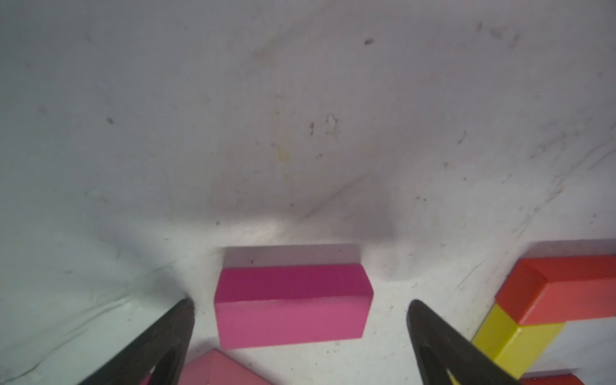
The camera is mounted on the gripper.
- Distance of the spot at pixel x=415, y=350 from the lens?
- about 3.6 inches
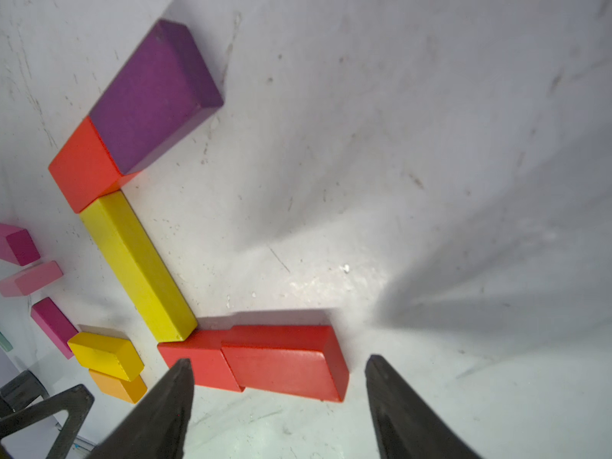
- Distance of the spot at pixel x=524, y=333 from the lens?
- about 3.7 inches
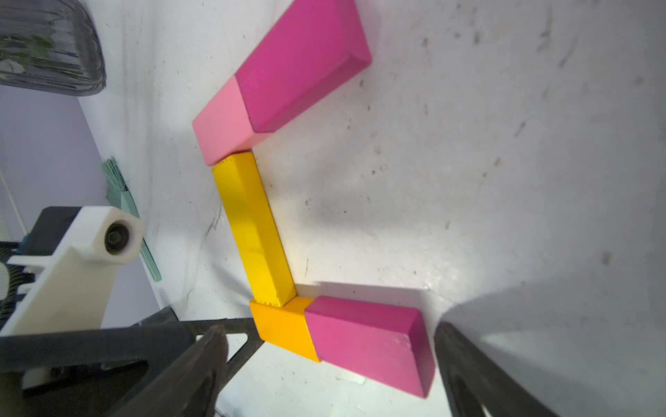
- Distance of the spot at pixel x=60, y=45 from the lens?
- about 10.5 inches
